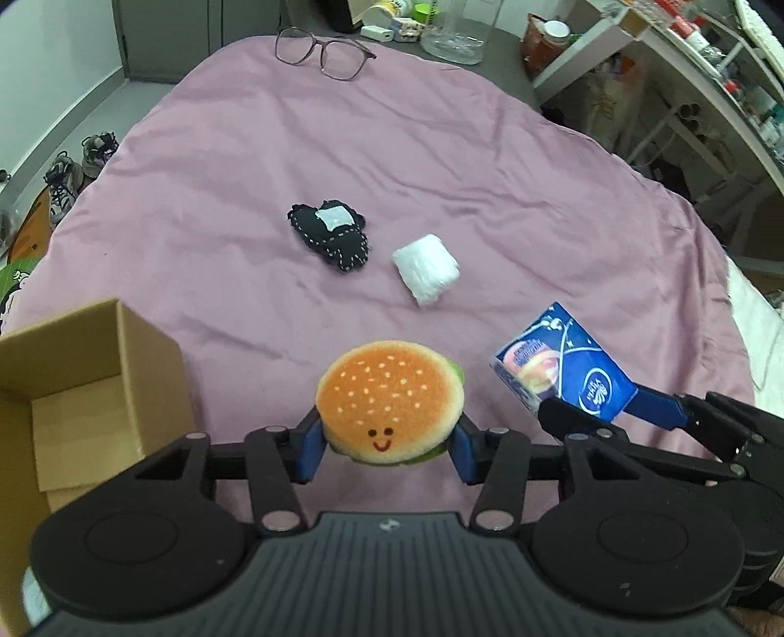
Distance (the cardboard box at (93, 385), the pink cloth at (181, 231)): 140 millimetres.
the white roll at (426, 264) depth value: 258 millimetres.
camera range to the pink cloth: 255 millimetres.
